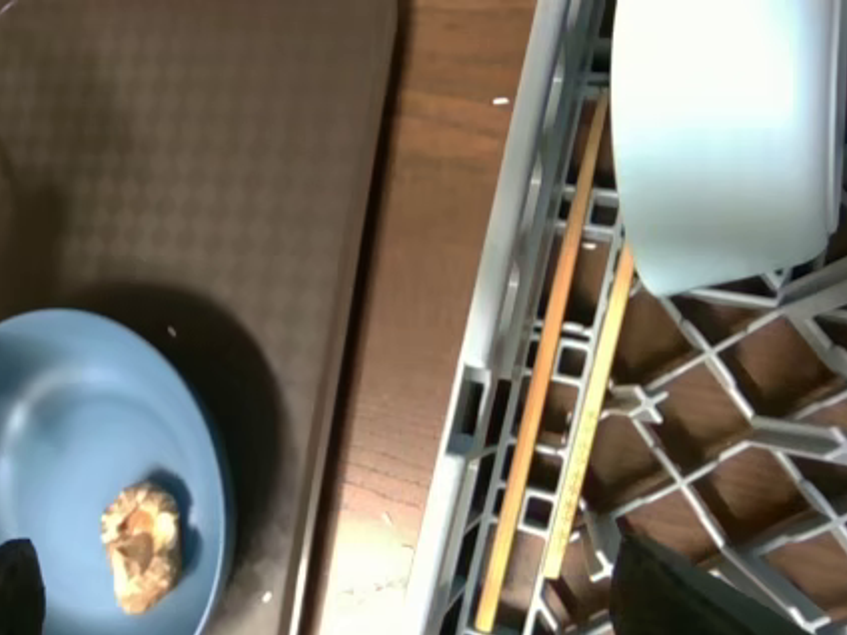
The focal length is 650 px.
Prompt: In a straight line, how far is the blue plate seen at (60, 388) from the fingertips?
Response: 30.3 cm away.

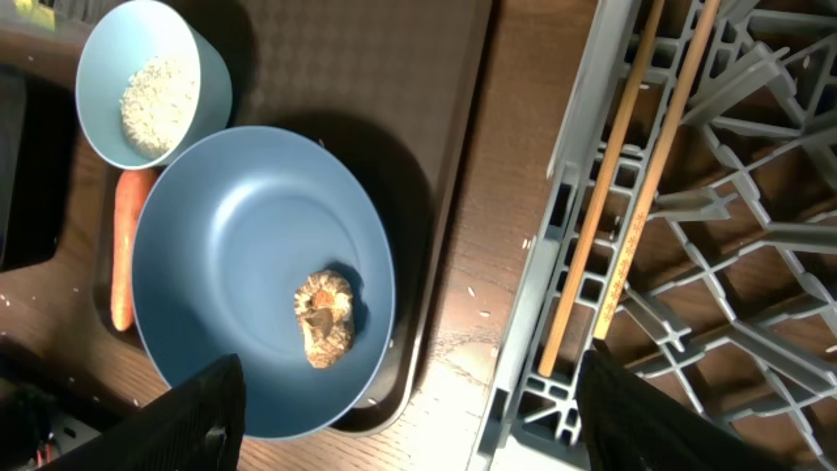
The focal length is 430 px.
Prompt: In a straight line, how far is the blue plate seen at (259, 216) from the fingertips?
Response: 25.5 cm away.

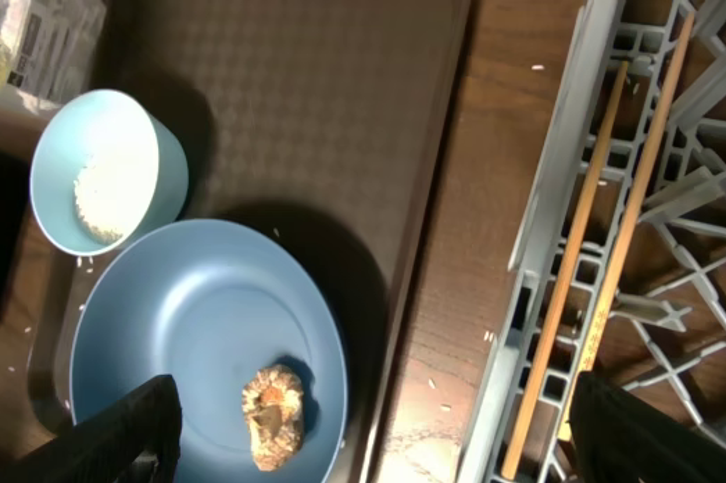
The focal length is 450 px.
Prompt: In a straight line, how far is the light-blue cup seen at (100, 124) from the fingertips?
Response: 35.4 cm away.

